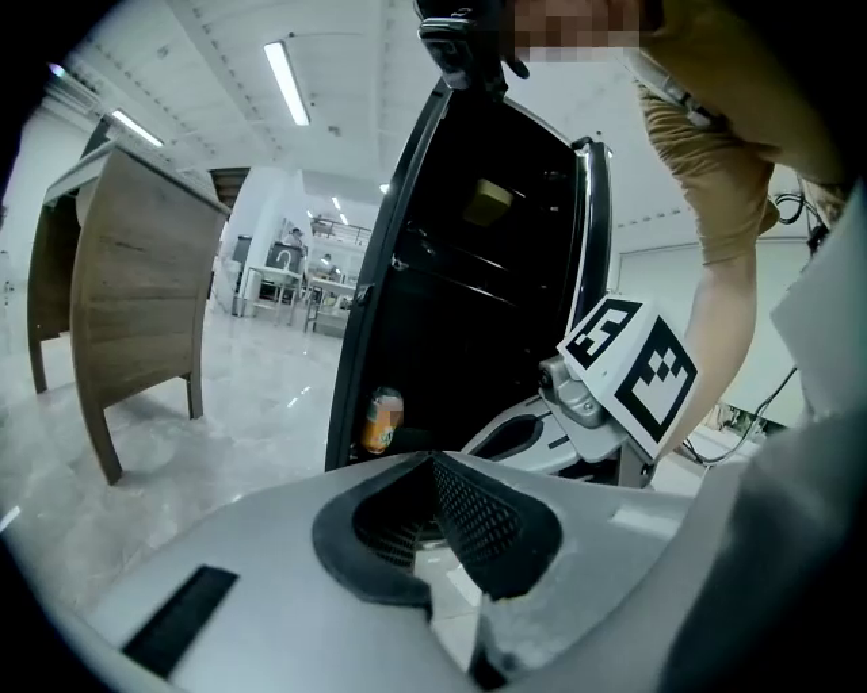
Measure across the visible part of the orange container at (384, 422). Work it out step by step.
Physical span ≈ 6.0 cm
Edge pixels: (366, 416), (399, 426)
Span in pixels = sqrt((399 - 366)^2 + (426 - 416)^2) = 34 px
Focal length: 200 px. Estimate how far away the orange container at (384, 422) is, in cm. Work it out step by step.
Distance from the camera = focal length * physical span / span in pixels = 200 * 6.0 / 34 = 35.3 cm
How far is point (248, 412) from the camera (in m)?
0.669
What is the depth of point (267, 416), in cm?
69.9
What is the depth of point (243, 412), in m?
0.651
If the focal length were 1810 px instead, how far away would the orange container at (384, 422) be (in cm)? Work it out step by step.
Distance from the camera = focal length * physical span / span in pixels = 1810 * 6.0 / 34 = 319.4 cm
